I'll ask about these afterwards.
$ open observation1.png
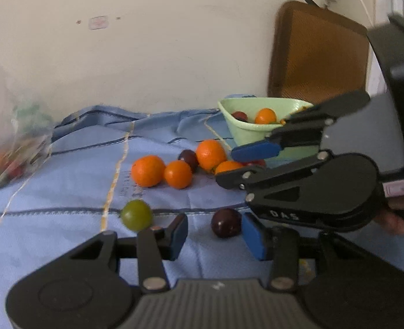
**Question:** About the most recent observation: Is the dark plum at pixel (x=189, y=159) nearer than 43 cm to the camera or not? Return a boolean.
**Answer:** True

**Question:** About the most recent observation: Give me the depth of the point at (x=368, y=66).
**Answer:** 48.5 cm.

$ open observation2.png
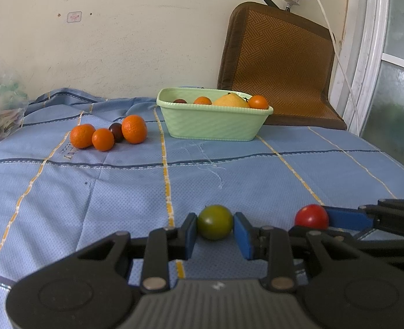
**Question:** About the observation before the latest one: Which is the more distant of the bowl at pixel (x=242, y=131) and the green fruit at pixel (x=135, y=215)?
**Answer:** The bowl.

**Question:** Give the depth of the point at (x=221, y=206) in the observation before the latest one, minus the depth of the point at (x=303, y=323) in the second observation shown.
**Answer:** 16.4 cm.

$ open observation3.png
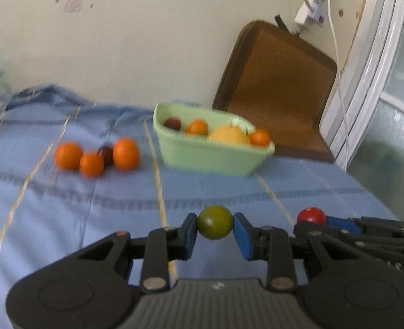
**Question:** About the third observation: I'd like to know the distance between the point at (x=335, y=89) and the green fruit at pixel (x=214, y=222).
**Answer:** 67.7 cm.

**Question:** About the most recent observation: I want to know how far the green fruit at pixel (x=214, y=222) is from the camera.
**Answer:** 14.5 cm.

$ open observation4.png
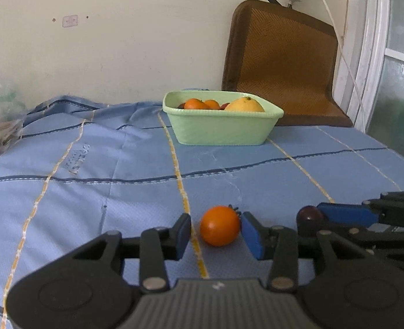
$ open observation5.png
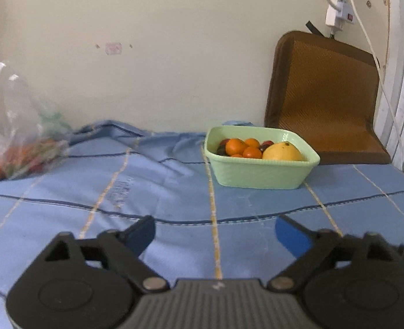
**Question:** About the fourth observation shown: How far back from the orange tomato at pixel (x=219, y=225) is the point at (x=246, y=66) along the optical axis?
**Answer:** 31.7 cm.

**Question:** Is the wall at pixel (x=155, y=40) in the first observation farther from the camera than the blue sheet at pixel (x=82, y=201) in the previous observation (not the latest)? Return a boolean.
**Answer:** True

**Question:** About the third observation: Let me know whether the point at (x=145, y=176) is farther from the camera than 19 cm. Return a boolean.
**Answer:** True

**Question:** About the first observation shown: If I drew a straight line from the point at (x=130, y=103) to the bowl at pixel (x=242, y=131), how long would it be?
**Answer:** 25.6 cm.

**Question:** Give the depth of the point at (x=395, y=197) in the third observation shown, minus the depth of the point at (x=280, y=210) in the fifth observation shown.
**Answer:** 15.1 cm.

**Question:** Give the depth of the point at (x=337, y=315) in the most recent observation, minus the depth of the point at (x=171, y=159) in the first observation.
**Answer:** -24.5 cm.

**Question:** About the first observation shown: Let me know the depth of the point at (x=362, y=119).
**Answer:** 11.4 cm.

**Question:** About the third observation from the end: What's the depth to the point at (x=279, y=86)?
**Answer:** 49.3 cm.

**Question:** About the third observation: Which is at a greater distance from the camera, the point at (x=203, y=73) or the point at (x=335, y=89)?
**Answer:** The point at (x=335, y=89).

